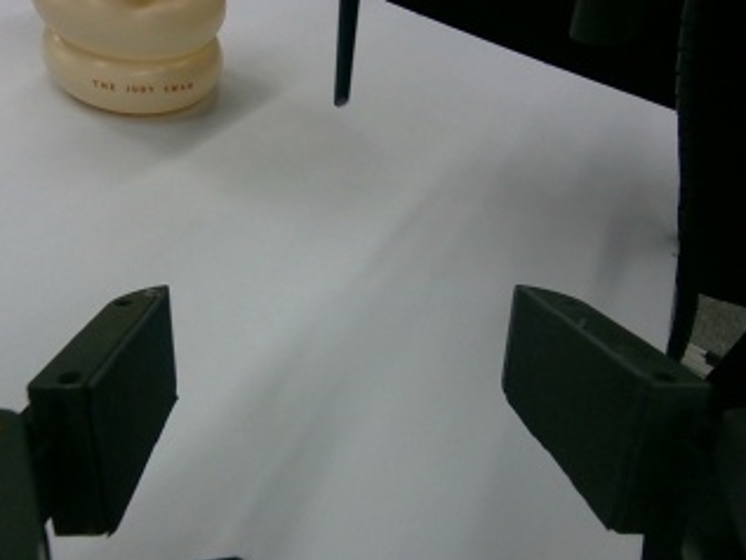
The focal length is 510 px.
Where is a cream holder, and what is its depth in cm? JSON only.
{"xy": [132, 50], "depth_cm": 25.7}
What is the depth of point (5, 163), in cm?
25.0
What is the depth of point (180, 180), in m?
0.265
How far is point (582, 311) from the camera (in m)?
0.090
